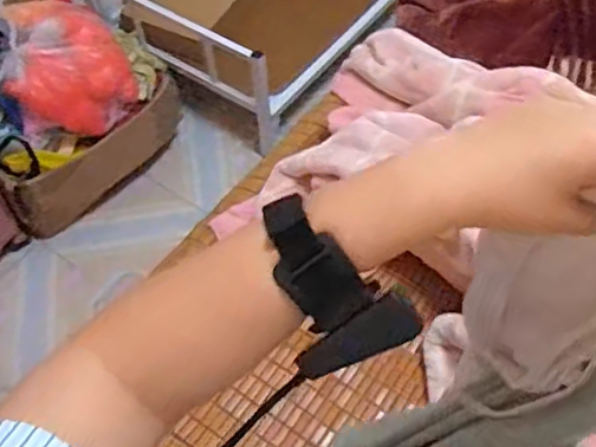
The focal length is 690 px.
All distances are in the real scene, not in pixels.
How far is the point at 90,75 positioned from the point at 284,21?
0.647 m

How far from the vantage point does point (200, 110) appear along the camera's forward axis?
6.114 feet

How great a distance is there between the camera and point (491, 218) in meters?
0.357

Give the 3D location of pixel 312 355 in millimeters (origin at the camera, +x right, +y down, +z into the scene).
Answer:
(10, 73, 387)

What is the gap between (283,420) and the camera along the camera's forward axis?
0.954 meters

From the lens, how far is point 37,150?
1.501 meters

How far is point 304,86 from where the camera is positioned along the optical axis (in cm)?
178.0

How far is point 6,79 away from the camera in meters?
1.404

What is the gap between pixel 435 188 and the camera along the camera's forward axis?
34.8 centimetres

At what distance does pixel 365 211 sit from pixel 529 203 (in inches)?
3.38

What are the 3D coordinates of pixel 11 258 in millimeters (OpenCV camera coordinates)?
(-627, 75, 1574)

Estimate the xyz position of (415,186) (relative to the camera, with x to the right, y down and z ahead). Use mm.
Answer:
(62, -19, 351)

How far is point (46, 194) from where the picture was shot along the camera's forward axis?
1.547m

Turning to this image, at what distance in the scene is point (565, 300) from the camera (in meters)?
0.435
